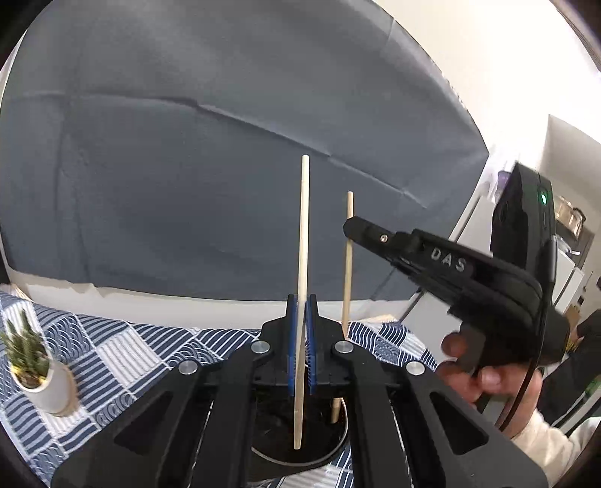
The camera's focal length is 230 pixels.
Could you figure out which of the surface at (430, 135) and the surface at (195, 205) is farther away?
surface at (430, 135)

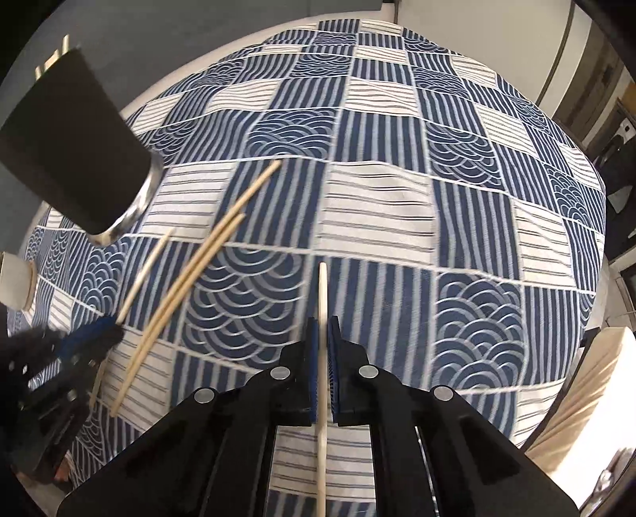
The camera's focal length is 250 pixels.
Could you figure out which of the surface at (231, 176) and the surface at (183, 111) is farther away?
surface at (183, 111)

